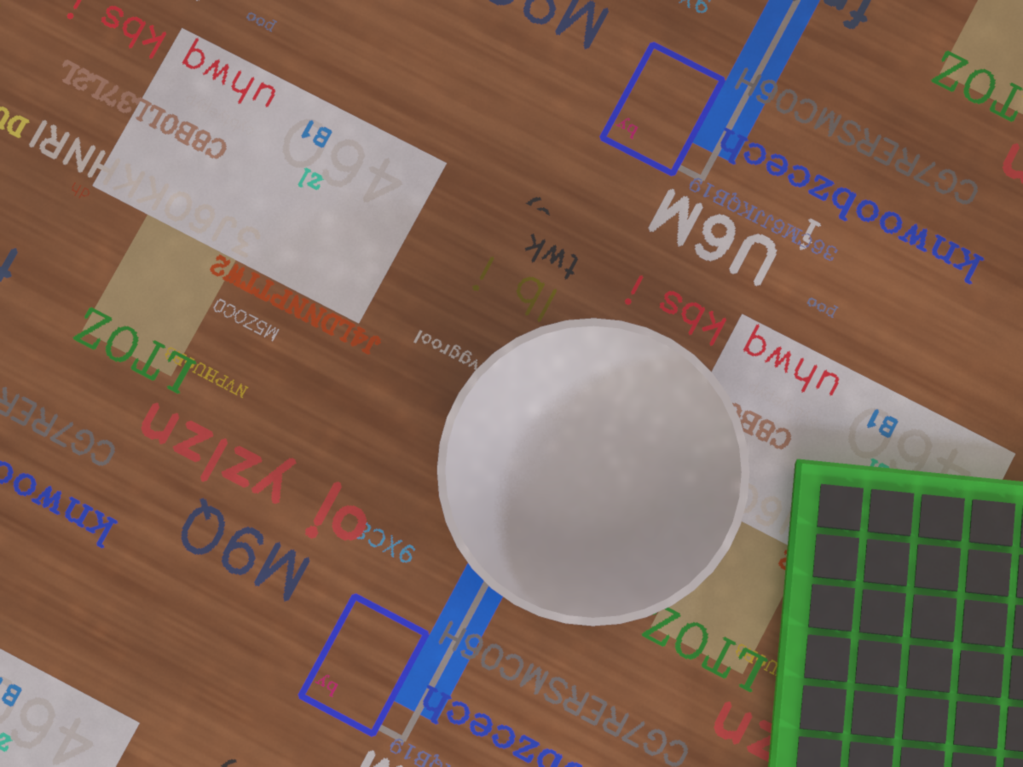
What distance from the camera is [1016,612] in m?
1.309

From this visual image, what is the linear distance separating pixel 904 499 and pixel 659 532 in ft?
0.303

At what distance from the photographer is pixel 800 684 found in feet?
4.287

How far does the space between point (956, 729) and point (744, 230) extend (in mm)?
208

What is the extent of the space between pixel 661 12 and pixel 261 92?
15.9 cm

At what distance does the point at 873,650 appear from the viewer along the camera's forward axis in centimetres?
130.6

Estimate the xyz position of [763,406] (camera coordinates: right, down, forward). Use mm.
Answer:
(96, 9, 1342)

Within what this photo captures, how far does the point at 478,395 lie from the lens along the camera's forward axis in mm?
1317

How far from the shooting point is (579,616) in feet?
4.246

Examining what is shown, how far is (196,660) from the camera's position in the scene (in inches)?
52.05

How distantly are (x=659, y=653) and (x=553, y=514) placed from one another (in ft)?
0.215

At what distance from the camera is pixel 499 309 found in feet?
4.427

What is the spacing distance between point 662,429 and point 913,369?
0.326 feet

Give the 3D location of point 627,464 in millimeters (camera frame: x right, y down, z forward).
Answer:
(44, 31, 1333)

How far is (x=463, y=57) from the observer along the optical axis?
1.369 metres

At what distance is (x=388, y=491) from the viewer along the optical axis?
133.5 centimetres

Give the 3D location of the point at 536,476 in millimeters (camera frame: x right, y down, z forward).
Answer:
(10, 35, 1332)

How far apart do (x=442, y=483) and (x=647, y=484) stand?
0.082m
